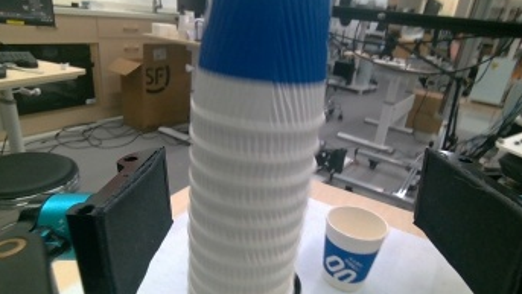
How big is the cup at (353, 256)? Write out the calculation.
Physical size: about 10.7 cm
Edge pixels: (351, 289), (358, 207)
Size in pixels = sqrt((358 - 351)^2 + (289 - 207)^2) = 82 px
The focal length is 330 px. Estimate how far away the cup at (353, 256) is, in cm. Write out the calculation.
Distance = focal length * physical size / size in pixels = 330 * 10.7 / 82 = 43.1 cm
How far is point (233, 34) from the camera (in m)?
0.146
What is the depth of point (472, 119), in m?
4.103
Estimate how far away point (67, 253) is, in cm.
7.4
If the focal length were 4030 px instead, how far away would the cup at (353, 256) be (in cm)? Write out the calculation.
Distance = focal length * physical size / size in pixels = 4030 * 10.7 / 82 = 525.9 cm
